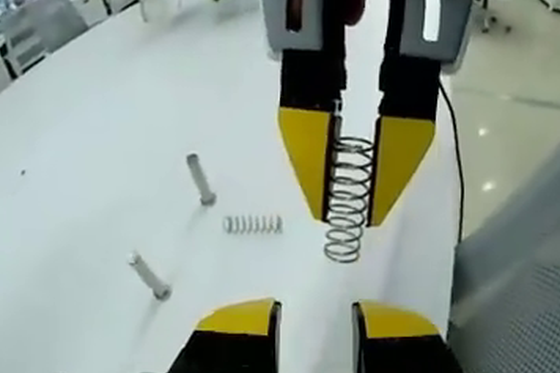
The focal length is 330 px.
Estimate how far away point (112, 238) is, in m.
0.283
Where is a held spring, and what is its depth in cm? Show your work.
Location: (348, 206)
Endpoints: (329, 197), (368, 200)
Span in the image = √((368 - 329)² + (200 - 197)²) = 39 px
Actual span ≈ 1.6 cm
Depth = focal length · actual span / span in the image = 330 · 1.6 / 39 = 13.5 cm
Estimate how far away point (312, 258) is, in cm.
26.6
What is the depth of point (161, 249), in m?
0.274
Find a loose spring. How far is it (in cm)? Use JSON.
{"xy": [254, 224], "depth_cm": 29.4}
